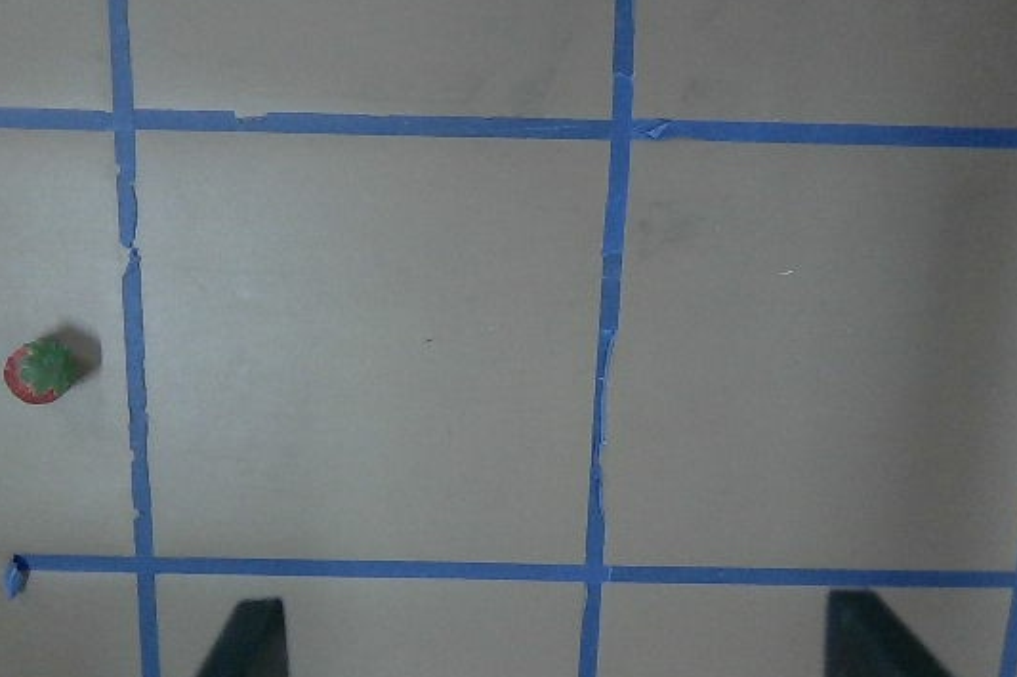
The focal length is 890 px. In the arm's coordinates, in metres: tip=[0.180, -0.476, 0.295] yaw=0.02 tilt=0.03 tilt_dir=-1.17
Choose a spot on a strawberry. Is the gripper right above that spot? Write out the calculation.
Strawberry: pixel (42, 369)
Going straight down, the gripper lands at: (506, 332)
Error right in the image ≈ -0.225 m
Error up in the image ≈ -0.006 m
Image right, in the arm's axes = (cos(yaw), sin(yaw)) = (cos(0.02), sin(0.02)) = (1.000, 0.020)
Image up, in the arm's axes = (-sin(yaw), cos(yaw)) = (-0.020, 1.000)
Move = error right × image right + error up × image up = -0.225 × (1.000, 0.020) + (-0.006) × (-0.020, 1.000) = (-0.225, -0.011) m
New position = tip + move = (0.180, -0.476) + (-0.225, -0.011) = (-0.045, -0.487) m
Length of the move = √((-0.225)² + (-0.011)²) = 0.225 m
Lined up (within 0.02 m)? 0.225 ≥ 0.02, so no
